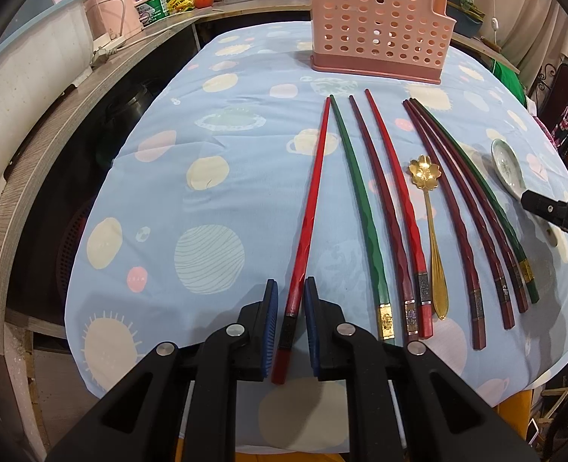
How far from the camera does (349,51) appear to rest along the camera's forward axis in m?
0.206

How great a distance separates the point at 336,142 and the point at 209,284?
142 mm

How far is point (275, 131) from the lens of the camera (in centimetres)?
18.6

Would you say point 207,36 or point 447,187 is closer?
point 447,187

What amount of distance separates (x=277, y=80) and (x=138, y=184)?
188 mm

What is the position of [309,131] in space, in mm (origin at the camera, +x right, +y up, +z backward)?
(21, 84, -183)

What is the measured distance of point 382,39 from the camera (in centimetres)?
18.1

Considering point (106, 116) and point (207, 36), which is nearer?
point (106, 116)

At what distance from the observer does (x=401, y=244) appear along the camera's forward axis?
131 millimetres

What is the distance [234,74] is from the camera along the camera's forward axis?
24.8 centimetres

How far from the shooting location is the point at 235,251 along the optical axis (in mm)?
141

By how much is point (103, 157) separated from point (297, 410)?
0.640 m

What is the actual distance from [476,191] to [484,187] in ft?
0.047

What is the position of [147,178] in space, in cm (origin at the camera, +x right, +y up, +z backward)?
(-12.2, 4.5, -17.7)

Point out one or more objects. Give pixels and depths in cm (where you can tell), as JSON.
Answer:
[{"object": "pink perforated utensil holder", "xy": [380, 30]}, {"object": "gold flower spoon", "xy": [429, 214], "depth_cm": 14.0}, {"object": "blue spotted tablecloth", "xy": [214, 169], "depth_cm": 17.2}, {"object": "wooden counter", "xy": [63, 105]}, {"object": "green chopstick", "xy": [359, 199], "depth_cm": 14.8}]

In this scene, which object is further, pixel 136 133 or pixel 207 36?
pixel 207 36

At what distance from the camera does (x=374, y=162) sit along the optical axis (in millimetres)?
161

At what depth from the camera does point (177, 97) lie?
23.8 cm
